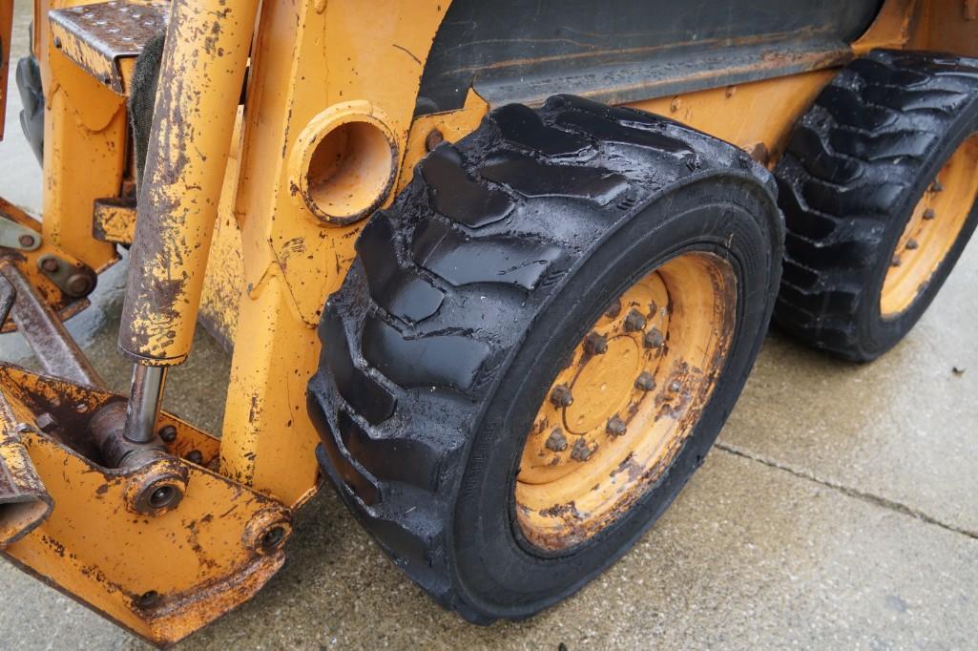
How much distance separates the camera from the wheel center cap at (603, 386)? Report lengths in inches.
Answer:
58.5 in.
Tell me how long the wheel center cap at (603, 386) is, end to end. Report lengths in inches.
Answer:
5.6 in.
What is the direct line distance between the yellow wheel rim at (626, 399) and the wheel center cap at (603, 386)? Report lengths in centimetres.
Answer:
7.5 cm.
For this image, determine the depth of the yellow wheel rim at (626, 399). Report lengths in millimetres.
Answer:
1547 mm.
